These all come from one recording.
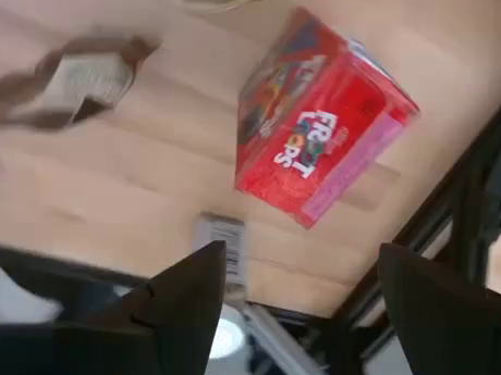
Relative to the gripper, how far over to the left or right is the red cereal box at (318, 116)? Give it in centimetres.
Right 0.5 cm.
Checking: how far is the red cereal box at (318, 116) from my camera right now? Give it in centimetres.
About 13.5 cm.
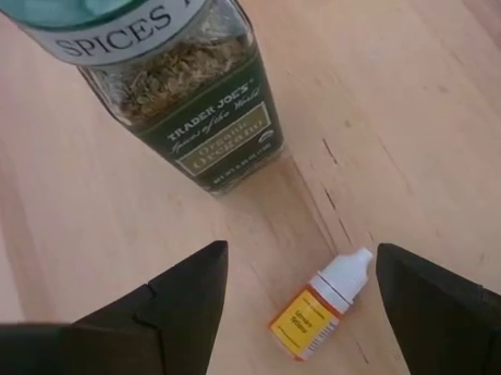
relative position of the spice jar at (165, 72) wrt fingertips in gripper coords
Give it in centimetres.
Left 3.6 cm, then up 5.3 cm, then back 1.0 cm.
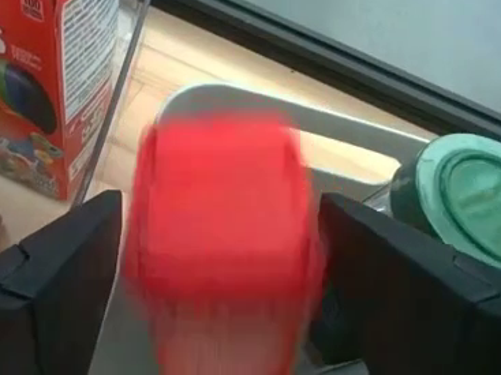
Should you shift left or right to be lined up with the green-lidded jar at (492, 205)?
Right.
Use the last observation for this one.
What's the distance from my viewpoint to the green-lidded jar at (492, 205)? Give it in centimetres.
About 11.6 cm.
